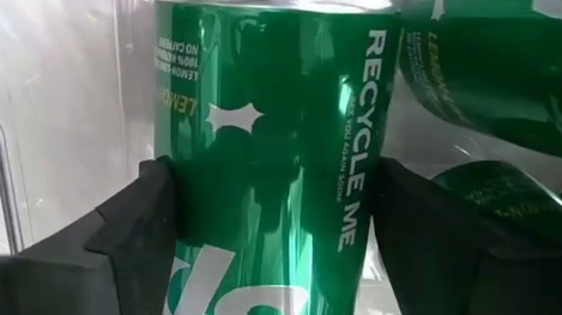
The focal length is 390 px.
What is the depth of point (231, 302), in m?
0.089
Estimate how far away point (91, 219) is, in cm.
7.0
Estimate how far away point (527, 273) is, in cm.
5.0
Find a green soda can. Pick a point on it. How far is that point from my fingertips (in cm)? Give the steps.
Where the fingertips would meet: pixel (276, 175), depth ≈ 10.9 cm
Green soda can: pixel (275, 65), depth ≈ 7.9 cm
Ahead = object depth - fingertip depth = 7.9 - 10.9 = -3.0 cm
Right of the fingertips ≈ -0.3 cm
Down from the fingertips ≈ -2.7 cm
Distance = sqrt(ahead^2 + right^2 + down^2) = sqrt((-3.0)^2 + (-0.3)^2 + (-2.7)^2) = 4.0 cm
